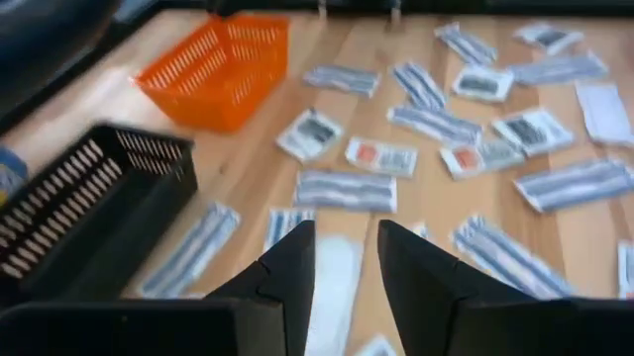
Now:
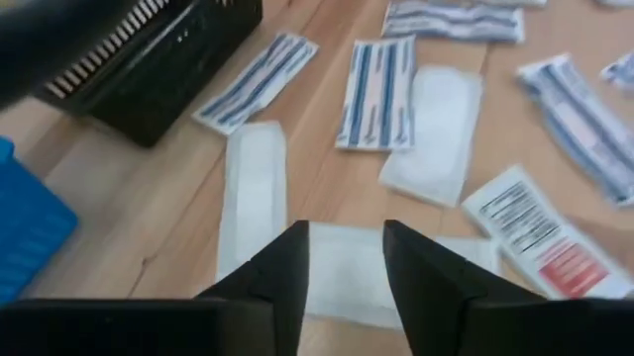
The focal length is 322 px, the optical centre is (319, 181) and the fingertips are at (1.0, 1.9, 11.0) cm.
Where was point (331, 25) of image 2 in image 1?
[252, 194]
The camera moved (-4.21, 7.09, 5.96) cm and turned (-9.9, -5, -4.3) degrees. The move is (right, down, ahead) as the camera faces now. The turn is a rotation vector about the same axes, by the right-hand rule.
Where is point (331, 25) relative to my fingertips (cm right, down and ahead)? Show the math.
Match in image 1: (252, 194)
Lens distortion: small
Corrected for the turn = (252, 194) rotated by (9.9, 5, 4.3) degrees = (282, 134)
Shift in y = 134 - 25 = 109 px
Pixels from centre = 134 - 181 = -47 px
Depth = (focal length * move down - pixels from centre * move ahead) / shift = (322 * 7.09 - (-47) * 5.96) / 109 = (2282.98 - (-280.12)) / 109 = 2563.1 / 109 = 23.5 cm
Right of the camera = (x - centre x) * depth / focal length = (331 - 319) * 23.5 / 322 = 0.9 cm
Down from the camera = (y - centre y) * depth / focal length = (25 - 181) * 23.5 / 322 = -11.4 cm
Offset = (right, down, depth) - fingertips = (0.9, -11.4, 23.5) - (1.0, 1.9, 11.0) = (-0.1, -13.3, 12.5) cm
Would closing now pinch that exact spot? no
